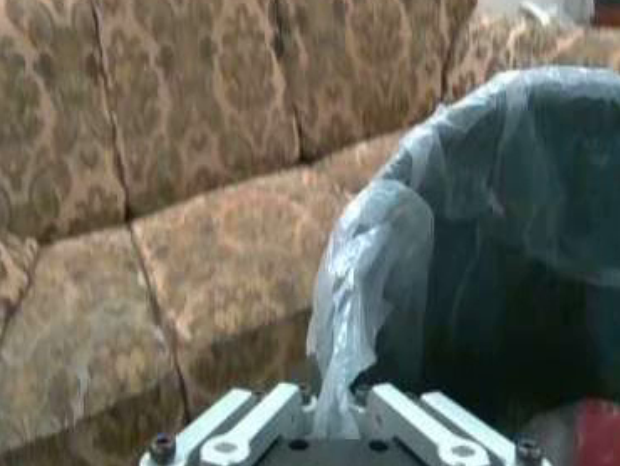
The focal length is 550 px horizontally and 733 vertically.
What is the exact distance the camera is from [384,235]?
219 millimetres

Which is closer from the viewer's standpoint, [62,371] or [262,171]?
[62,371]

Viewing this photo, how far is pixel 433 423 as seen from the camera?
0.490ft

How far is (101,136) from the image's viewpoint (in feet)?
4.85

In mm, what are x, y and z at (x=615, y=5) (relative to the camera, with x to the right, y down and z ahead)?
(1352, -756, 2400)

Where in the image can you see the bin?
(594, 275)

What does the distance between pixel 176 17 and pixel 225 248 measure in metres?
0.58

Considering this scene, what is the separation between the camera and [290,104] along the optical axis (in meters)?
1.70

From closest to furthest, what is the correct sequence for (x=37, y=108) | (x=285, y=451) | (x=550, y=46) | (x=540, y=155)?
(x=285, y=451) < (x=540, y=155) < (x=37, y=108) < (x=550, y=46)

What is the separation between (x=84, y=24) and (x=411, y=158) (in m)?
1.44

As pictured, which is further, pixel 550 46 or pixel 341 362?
pixel 550 46

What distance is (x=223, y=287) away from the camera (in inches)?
45.23

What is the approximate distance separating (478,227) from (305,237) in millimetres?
1010

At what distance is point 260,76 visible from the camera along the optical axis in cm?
164.2

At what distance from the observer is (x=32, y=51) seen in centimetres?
138.2

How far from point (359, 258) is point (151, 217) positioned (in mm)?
1399

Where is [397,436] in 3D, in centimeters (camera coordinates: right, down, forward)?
(2.4, 4.2, 15.4)

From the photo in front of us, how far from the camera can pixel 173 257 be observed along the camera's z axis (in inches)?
51.08
